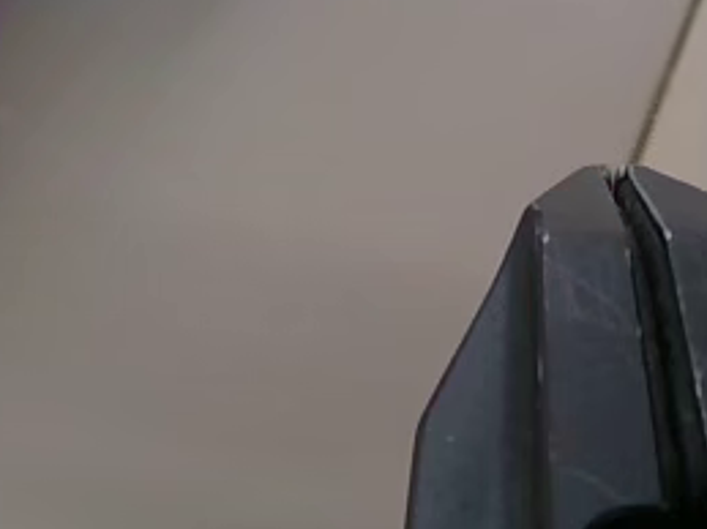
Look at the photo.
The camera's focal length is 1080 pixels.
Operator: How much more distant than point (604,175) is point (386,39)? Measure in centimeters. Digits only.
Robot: 17.2
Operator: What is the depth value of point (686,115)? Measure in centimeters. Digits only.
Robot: 21.3
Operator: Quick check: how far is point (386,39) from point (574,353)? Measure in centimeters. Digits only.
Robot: 20.1
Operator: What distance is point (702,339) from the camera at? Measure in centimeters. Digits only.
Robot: 6.5
